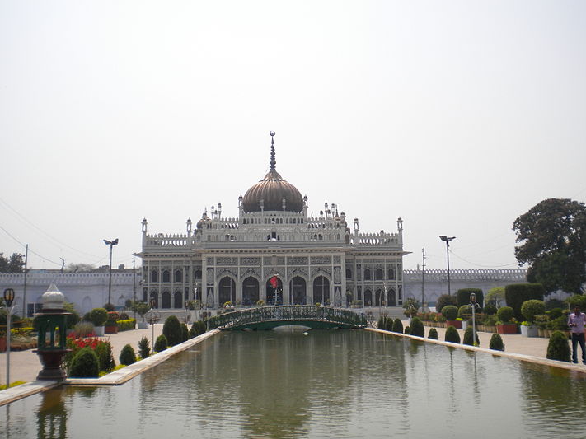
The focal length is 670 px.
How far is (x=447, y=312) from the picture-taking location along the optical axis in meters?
36.6

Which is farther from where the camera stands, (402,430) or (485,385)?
(485,385)

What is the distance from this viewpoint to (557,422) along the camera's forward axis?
964 centimetres

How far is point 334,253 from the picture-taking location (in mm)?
54986

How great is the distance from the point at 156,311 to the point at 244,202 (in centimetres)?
1327

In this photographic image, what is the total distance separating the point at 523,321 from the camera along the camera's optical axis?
3011 cm

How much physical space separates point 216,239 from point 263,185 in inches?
298

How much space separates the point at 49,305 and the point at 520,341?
1724 cm

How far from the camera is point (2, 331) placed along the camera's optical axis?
24852 mm

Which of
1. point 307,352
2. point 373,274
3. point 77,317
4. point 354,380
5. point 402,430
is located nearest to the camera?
point 402,430

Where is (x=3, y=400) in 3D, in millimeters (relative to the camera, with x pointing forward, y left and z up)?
(11453, 4888, -3064)

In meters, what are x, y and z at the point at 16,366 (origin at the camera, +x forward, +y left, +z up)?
(18.24, 7.46, -3.97)

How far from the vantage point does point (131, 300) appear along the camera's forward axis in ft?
198

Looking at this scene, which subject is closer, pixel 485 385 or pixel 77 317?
pixel 485 385

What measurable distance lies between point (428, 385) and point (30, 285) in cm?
5201

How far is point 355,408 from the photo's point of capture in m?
11.4

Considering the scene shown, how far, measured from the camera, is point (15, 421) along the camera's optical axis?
401 inches

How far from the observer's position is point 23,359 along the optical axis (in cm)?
2036

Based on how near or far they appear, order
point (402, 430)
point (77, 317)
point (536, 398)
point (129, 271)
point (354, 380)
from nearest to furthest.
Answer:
point (402, 430), point (536, 398), point (354, 380), point (77, 317), point (129, 271)

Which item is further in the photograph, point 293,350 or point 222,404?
point 293,350

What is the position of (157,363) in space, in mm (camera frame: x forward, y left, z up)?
(18178, 3661, -3885)

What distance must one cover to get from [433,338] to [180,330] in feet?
31.5

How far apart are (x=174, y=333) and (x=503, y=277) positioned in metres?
41.8
